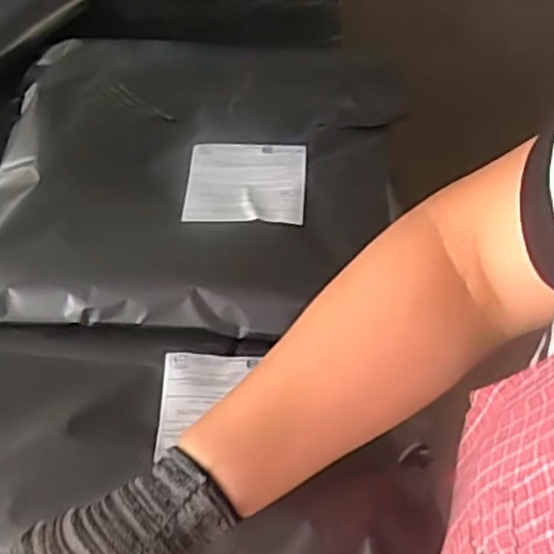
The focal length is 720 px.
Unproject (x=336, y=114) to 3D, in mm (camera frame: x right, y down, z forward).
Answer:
(56, -155, 699)

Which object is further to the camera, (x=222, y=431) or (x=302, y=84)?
(x=302, y=84)

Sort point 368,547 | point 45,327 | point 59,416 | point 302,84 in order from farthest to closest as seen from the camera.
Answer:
point 302,84
point 45,327
point 59,416
point 368,547

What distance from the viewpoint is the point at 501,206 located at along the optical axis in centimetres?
38.7

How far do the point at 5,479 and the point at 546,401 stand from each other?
339mm

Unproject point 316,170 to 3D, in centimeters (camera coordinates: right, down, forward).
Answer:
(3.4, -9.3, 63.4)

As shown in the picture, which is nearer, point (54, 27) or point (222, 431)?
point (222, 431)

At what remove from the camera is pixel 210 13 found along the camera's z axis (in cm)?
92.8

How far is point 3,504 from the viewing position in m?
0.443

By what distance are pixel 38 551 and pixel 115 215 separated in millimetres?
294

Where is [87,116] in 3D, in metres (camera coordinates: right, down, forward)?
(-0.178, -0.150, 0.669)

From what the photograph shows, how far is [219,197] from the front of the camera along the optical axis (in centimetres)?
61.5

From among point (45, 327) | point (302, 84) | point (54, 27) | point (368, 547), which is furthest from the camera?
point (54, 27)

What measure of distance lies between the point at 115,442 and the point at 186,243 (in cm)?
17.4

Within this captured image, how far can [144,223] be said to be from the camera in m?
0.581

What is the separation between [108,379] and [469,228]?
0.285m

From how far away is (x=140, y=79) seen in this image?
2.459 feet

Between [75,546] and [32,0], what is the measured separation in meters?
0.737

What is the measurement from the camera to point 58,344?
542 mm

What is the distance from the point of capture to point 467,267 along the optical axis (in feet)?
1.286

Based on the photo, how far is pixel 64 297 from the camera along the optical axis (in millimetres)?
543

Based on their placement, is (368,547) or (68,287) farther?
(68,287)

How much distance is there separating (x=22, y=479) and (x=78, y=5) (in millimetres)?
629
